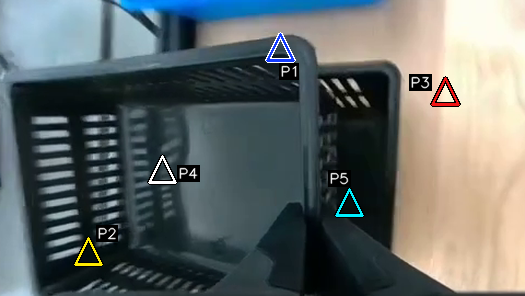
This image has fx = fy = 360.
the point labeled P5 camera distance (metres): 0.181
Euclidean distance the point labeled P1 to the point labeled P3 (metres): 0.116
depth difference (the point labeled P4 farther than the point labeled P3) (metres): 0.027
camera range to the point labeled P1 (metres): 0.093
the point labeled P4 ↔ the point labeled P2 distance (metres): 0.057
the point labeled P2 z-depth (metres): 0.189
